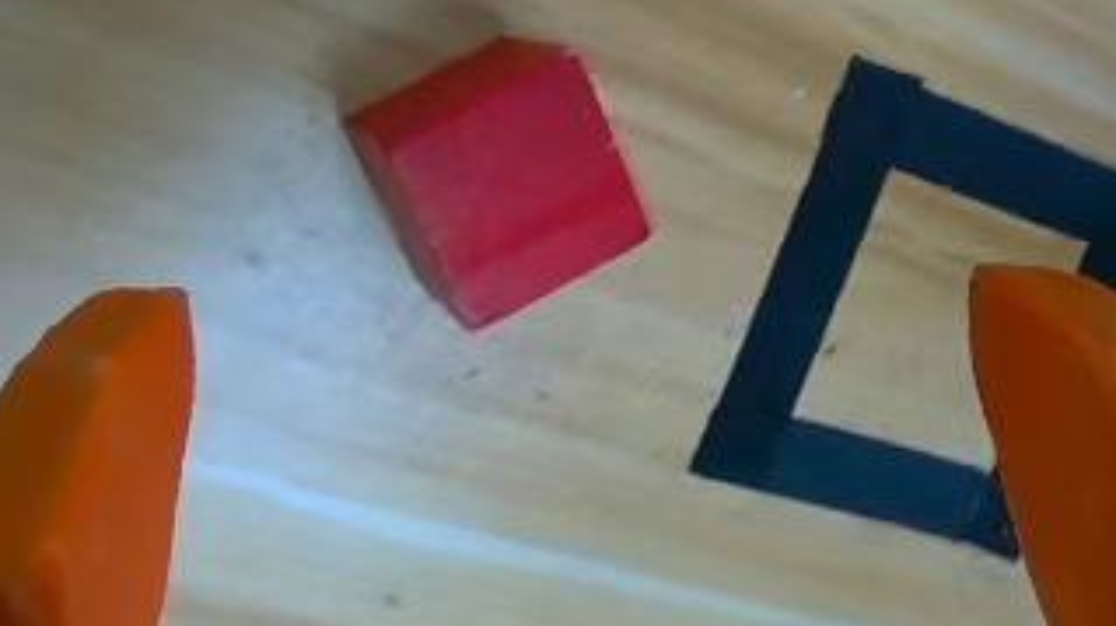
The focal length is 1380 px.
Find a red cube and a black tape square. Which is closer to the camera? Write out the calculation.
Red cube: pixel (491, 162), depth ≈ 25.0 cm
Black tape square: pixel (890, 127), depth ≈ 31.9 cm
Compare the depths: 25.0 < 31.9
Closer to the camera: red cube
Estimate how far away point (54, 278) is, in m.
0.27
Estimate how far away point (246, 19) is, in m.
0.27
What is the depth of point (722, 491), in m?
0.33
